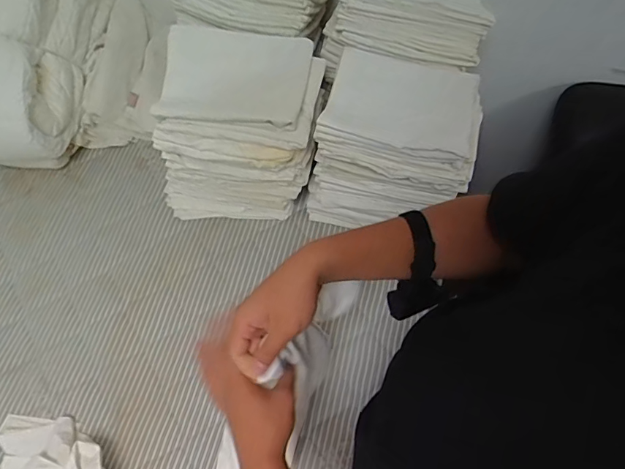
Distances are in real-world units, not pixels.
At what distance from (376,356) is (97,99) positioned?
2.703ft

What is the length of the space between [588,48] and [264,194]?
32.08 inches

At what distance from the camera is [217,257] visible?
3.365ft

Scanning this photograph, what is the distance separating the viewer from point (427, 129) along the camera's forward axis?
2.617 feet

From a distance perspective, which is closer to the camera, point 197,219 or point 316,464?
point 316,464

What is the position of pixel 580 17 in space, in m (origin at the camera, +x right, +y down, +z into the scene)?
(0.557, -0.449, 0.978)

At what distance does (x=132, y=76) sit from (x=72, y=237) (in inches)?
15.96

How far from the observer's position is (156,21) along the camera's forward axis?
1.129 metres

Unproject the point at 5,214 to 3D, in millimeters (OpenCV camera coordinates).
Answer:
(-722, -48, 1082)

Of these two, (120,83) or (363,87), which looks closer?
(363,87)

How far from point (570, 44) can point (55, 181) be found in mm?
1228

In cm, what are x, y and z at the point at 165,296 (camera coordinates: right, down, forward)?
(-31.6, 13.3, 99.7)

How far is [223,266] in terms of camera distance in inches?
39.93

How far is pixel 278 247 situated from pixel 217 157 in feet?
0.824

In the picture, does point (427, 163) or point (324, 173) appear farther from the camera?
point (324, 173)

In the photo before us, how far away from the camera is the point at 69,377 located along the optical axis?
92.8cm

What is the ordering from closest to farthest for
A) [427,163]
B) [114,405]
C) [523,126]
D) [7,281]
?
[427,163] < [114,405] < [7,281] < [523,126]

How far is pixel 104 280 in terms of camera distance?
1018mm

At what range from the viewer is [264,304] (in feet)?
1.578

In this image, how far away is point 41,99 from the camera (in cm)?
97.1

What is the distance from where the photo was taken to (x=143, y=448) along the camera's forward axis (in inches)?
33.94

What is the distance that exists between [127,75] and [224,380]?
0.865m

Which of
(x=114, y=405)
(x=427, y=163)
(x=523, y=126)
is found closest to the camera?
(x=427, y=163)
